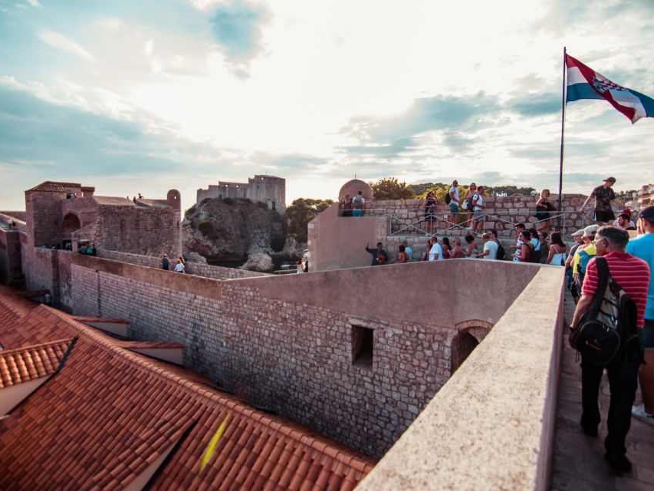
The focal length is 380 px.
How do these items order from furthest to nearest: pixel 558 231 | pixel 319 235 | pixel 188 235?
pixel 188 235, pixel 319 235, pixel 558 231

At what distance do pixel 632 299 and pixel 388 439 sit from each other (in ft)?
19.9

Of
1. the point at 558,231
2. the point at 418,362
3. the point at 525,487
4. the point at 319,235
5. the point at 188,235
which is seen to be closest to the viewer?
the point at 525,487

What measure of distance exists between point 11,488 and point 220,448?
3.51 meters

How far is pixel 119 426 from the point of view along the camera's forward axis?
6.37 metres

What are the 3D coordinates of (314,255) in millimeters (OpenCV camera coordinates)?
(-379, 315, 11376)

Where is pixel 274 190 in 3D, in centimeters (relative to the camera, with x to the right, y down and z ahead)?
(-898, -936, 6473)

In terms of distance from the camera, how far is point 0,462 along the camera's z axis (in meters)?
6.42

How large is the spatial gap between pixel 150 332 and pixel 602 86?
47.5 ft

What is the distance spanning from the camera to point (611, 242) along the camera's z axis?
104 inches

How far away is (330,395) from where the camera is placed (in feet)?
26.9

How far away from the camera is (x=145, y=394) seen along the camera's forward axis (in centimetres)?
697

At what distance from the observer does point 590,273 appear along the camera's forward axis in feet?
8.64

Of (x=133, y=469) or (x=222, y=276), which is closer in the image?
(x=133, y=469)

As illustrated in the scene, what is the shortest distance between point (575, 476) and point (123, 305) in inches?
593

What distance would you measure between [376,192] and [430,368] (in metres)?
23.9

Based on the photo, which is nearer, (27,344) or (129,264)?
(27,344)

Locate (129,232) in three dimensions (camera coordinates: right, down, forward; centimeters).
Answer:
(-1086, -73, 2047)

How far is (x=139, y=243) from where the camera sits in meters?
21.1

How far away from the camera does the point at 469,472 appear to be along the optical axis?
3.64ft

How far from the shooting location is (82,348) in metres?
8.97

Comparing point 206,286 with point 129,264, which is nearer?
point 206,286

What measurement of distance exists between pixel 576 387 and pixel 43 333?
40.5 ft
